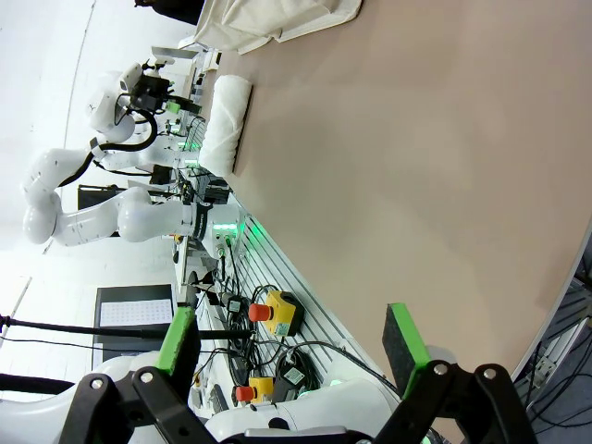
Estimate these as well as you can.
The breadth of the white towel is about 3.1 inches.
Relative to the camera, the white towel sits at a depth of 26.2 inches.
